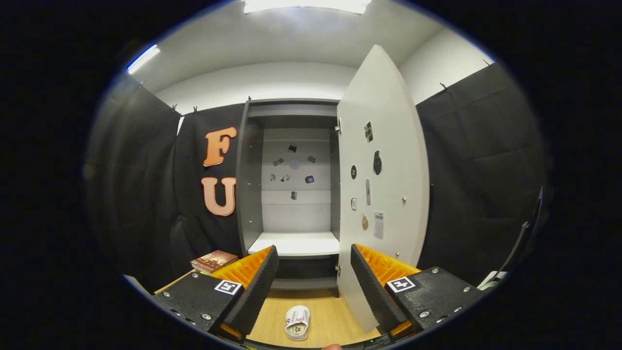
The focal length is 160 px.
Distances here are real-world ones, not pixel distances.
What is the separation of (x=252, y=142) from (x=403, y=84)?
557 millimetres

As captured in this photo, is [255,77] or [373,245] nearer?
[373,245]

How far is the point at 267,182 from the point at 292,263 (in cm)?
48.7

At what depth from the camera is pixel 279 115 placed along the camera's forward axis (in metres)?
0.502

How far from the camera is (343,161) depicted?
0.471 metres

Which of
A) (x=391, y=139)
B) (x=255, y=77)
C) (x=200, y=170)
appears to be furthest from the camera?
(x=255, y=77)

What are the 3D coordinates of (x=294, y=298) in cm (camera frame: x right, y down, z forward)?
(-8.8, 58.8, 51.1)

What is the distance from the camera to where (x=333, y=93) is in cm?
149.7

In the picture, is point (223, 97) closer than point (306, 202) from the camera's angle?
No

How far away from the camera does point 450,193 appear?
29.21 inches

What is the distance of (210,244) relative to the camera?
909 millimetres

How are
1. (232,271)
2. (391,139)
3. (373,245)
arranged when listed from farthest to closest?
(373,245)
(391,139)
(232,271)

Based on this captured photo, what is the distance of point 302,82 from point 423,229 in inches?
74.02

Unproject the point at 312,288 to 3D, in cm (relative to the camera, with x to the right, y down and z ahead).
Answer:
(-0.8, 46.9, 48.0)

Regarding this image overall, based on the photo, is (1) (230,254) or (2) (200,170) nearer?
(1) (230,254)

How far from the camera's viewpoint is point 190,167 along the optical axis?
934 mm

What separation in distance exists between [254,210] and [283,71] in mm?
1839

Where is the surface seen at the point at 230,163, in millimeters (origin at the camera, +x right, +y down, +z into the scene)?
(-573, -141, 964)

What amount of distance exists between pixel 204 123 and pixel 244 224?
1068mm

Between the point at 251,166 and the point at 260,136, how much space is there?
221mm

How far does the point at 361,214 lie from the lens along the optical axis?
1.136 ft

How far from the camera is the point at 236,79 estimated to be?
129.8 centimetres

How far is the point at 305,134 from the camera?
2.649 ft
